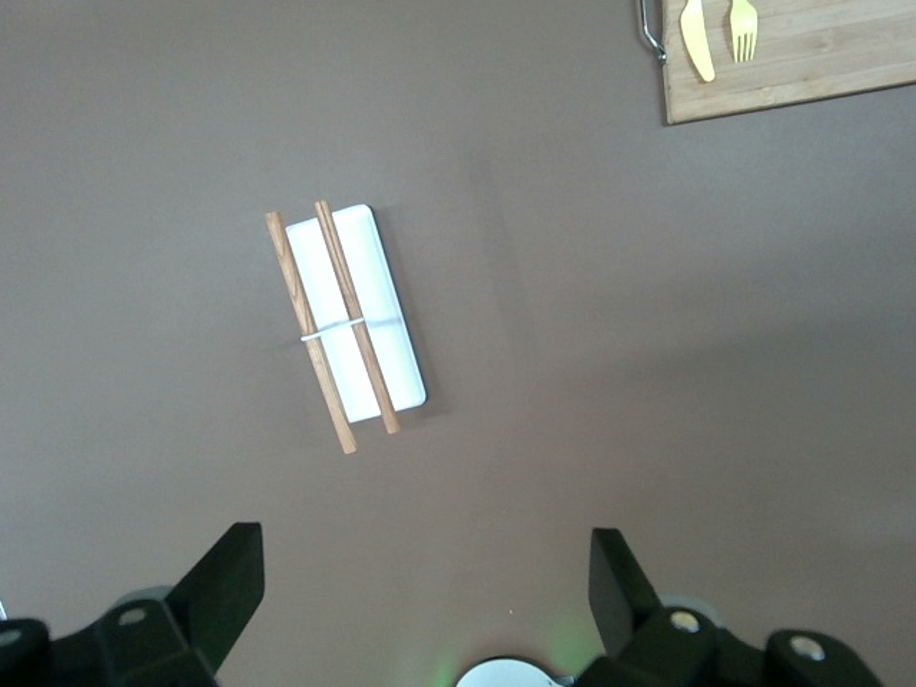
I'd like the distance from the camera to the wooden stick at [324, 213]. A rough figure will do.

53 cm

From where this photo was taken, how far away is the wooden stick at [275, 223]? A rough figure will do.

51 cm

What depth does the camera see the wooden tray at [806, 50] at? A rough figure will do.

57 cm

